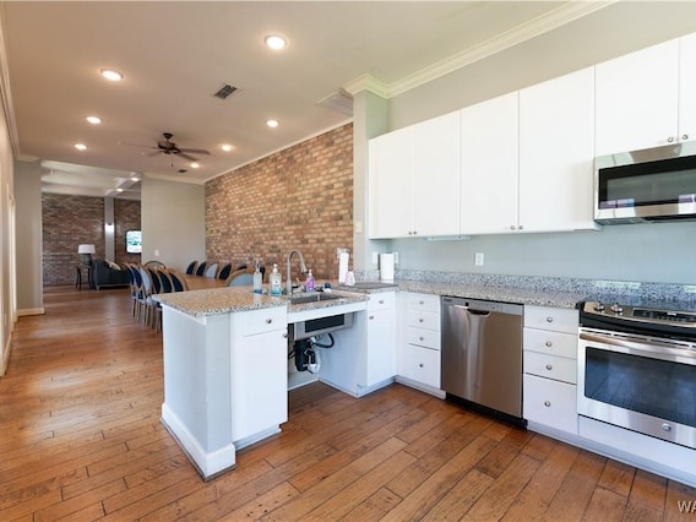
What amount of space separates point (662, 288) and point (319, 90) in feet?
10.9

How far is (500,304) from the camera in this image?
2372mm

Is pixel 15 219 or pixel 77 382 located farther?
pixel 15 219

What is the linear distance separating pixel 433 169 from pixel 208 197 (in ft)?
20.8

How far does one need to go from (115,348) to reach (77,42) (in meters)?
3.20

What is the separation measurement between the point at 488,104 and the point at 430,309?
1.63 metres

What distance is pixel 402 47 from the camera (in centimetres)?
285

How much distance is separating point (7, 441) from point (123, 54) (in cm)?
299

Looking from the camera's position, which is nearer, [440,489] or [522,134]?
[440,489]

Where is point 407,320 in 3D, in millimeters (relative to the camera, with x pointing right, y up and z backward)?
(507, -509, -2961)

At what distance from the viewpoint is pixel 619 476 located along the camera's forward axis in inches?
73.7

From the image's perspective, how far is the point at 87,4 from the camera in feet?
7.54

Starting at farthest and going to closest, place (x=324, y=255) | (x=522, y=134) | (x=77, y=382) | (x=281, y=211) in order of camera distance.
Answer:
(x=281, y=211), (x=324, y=255), (x=77, y=382), (x=522, y=134)

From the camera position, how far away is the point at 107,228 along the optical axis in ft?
37.1

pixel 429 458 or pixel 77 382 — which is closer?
pixel 429 458

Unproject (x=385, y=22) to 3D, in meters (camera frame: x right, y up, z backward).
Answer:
(0.27, 1.75, -2.53)

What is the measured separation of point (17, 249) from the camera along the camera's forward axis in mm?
6002

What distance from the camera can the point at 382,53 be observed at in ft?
9.61

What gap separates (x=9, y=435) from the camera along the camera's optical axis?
7.25ft

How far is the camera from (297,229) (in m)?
5.31

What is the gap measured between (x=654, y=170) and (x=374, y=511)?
7.54ft

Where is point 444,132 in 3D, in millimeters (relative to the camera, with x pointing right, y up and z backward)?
(795, 1062, -2870)

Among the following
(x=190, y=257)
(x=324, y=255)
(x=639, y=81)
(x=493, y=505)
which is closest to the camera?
(x=493, y=505)
